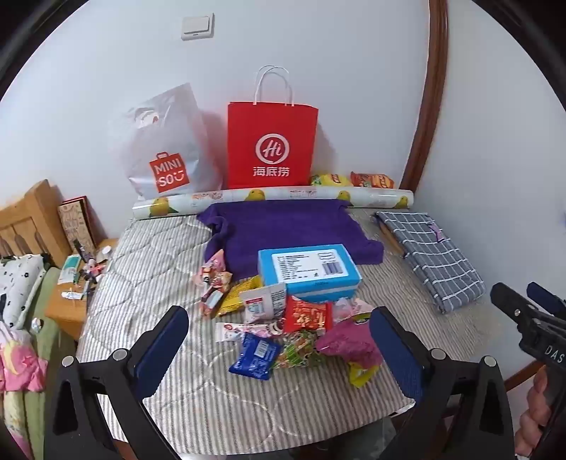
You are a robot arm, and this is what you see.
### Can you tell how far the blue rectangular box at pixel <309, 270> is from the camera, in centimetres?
About 33.5 cm.

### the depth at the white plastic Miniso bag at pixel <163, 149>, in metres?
About 0.423 m.

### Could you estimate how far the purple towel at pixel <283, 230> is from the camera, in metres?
Close to 0.505 m.

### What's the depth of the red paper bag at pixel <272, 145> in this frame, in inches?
20.0 in.

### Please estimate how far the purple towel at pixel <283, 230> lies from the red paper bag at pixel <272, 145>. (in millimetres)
I'd say 220 mm.

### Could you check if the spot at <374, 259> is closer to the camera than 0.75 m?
Yes.

